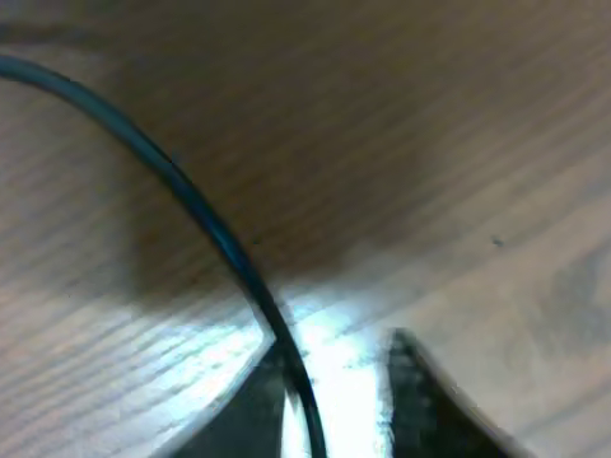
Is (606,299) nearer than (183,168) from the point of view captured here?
No

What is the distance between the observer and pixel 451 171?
0.129 metres

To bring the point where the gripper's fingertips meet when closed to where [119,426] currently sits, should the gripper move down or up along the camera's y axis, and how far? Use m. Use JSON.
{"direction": "down", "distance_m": 0.026}

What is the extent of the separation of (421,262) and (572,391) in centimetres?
8.0

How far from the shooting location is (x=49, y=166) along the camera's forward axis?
0.116 metres

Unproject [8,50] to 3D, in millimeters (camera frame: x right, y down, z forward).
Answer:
(-77, -46, 111)

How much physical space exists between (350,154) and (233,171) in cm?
3.5

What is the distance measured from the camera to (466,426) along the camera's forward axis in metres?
0.059

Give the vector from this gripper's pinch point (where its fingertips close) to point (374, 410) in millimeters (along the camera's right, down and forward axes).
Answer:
(18, 27, 43)

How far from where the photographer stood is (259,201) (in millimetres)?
124

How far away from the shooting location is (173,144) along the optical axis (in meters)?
0.119

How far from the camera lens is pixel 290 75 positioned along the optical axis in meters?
0.119

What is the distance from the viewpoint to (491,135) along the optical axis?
0.128 m

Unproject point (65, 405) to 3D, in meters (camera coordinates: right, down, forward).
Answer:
(-0.071, 0.052, 0.126)

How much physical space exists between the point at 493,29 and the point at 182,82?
0.311 feet

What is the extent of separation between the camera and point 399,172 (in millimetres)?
127

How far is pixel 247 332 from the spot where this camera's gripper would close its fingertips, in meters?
0.042

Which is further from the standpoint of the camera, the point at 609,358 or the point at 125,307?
the point at 609,358

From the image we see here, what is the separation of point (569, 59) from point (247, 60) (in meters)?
0.103

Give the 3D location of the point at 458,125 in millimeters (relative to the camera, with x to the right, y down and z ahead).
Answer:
(48, -33, 127)

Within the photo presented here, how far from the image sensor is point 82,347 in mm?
124

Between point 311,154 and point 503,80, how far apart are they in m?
0.066

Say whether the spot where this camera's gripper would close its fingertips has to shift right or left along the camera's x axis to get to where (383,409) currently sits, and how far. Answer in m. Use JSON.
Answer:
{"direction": "right", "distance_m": 0.021}

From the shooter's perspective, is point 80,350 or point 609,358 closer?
point 80,350

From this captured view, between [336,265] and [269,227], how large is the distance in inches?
0.95
